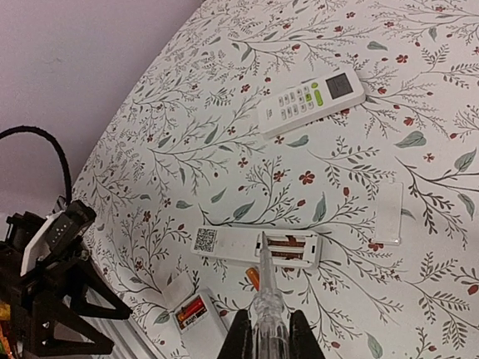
How long is the white remote control at its longest point in inches? Answer in a sentence. I make the white remote control about 5.3 in.
Checking: how far is the orange battery at pixel [250, 271] from the white remote control at pixel [326, 95] in inches? Tell me briefly. Approximately 8.6 in.
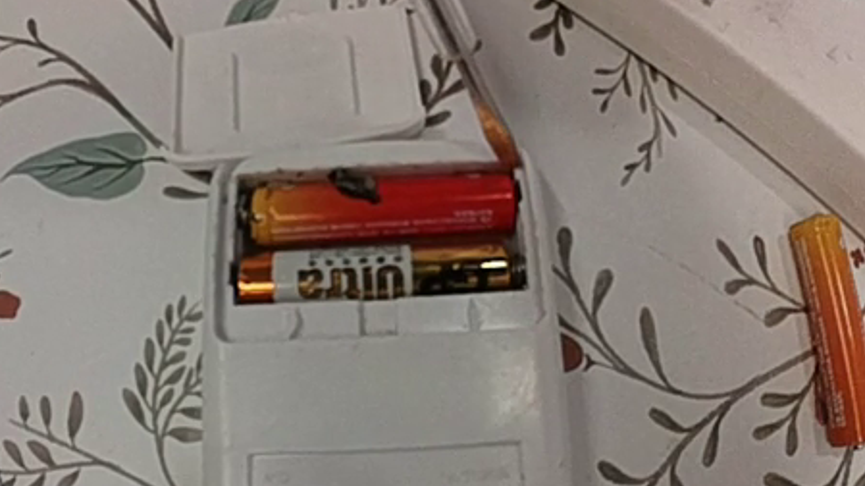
How long is the red-orange battery at pixel [355, 205] at its longest point in inches? Answer in a sentence. I make the red-orange battery at pixel [355, 205] about 1.7 in.
Checking: how far is the red-orange battery at pixel [355, 205] from the orange battery at pixel [842, 350] in inches? Tell me briefly. Approximately 3.5 in.
